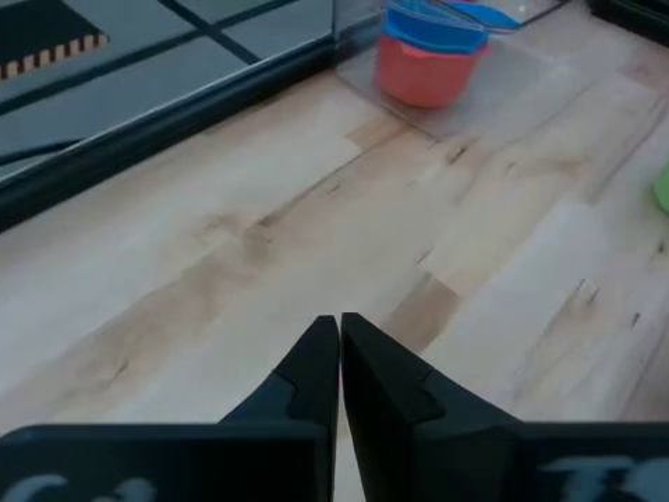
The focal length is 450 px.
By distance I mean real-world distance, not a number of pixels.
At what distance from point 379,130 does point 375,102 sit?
3.7 centimetres

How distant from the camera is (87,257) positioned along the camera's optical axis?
26.0 centimetres

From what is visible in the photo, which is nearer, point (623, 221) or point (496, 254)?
point (496, 254)

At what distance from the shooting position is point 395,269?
0.955ft

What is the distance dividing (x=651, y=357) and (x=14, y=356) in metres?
0.36

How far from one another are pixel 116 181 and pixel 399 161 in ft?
0.68

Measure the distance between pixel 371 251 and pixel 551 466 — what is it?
260 millimetres

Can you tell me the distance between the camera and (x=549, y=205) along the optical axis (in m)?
0.35

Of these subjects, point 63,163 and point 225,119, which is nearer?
point 63,163

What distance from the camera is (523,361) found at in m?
0.27

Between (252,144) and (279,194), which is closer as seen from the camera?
(279,194)

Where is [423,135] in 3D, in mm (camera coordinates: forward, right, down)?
(377, 71, -94)

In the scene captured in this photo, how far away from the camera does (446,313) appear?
278mm

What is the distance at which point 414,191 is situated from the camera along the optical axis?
13.25 inches

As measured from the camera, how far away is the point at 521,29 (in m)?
0.52

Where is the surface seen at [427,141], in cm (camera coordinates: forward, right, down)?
(37.3, 7.4, -8.8)

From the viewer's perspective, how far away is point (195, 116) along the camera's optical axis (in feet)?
1.09

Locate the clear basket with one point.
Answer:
(431, 43)
